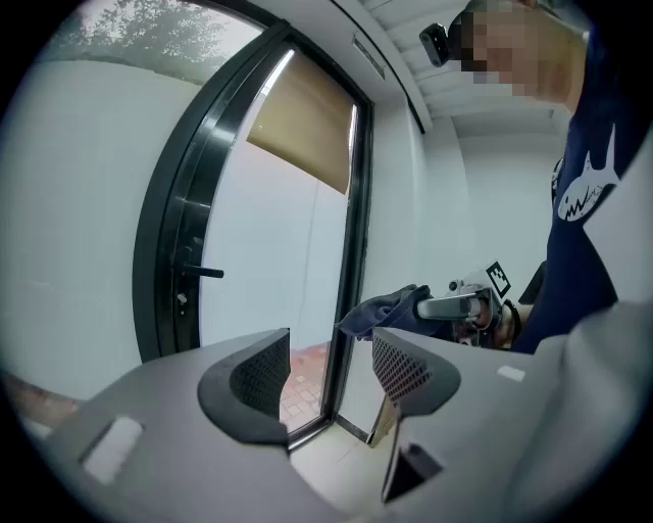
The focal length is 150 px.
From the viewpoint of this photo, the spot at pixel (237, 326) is 18.8 in away.
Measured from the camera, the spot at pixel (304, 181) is 25.9 in away.
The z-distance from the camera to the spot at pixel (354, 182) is 36.0 in.
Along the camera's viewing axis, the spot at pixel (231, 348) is 2.8 in out.
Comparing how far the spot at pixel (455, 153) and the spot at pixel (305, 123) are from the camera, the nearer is the spot at pixel (305, 123).
